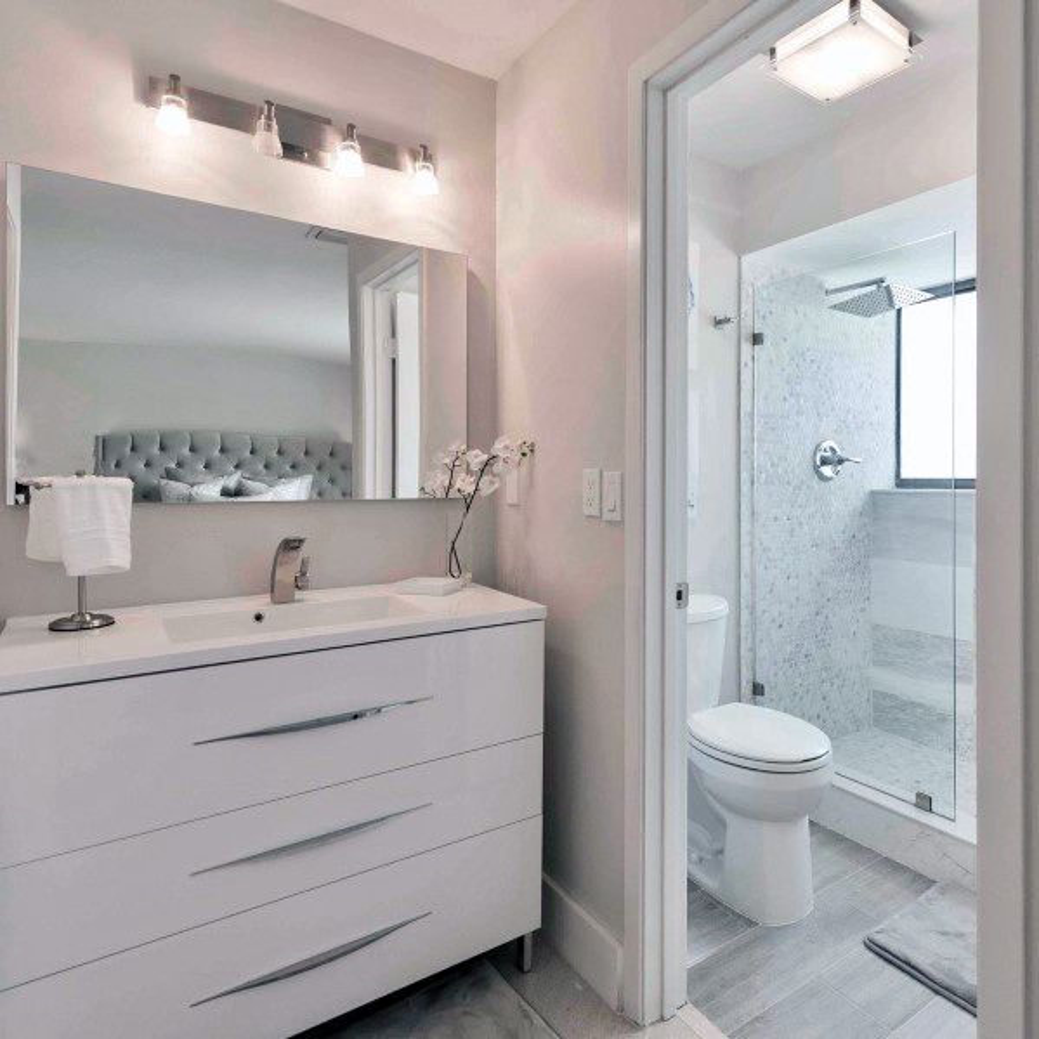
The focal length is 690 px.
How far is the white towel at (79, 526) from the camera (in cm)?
134.4
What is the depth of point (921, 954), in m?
1.762
